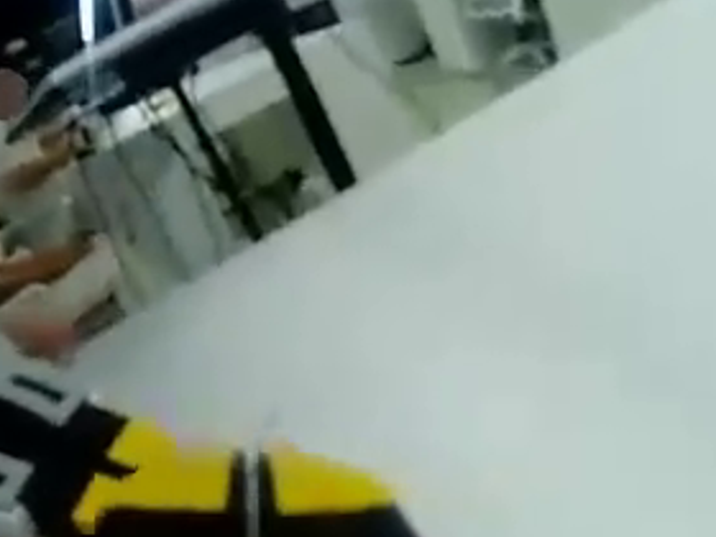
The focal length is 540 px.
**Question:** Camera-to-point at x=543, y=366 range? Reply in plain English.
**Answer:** In camera coordinates, the point at x=543, y=366 has a depth of 7.1 inches.

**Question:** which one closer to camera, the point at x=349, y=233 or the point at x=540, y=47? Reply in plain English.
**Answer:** Comparing the point at x=349, y=233 with the point at x=540, y=47, the nearer to the camera is the point at x=349, y=233.

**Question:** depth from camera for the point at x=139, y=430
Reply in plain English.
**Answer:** In this image, the depth of the point at x=139, y=430 is roughly 7.0 inches.

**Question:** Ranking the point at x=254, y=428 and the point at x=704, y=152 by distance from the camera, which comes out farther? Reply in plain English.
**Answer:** Of the point at x=254, y=428 and the point at x=704, y=152, the one with the larger depth is the point at x=704, y=152.

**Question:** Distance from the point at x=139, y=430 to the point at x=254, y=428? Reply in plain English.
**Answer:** The 3D distance between the point at x=254, y=428 and the point at x=139, y=430 comes to 1.9 inches.

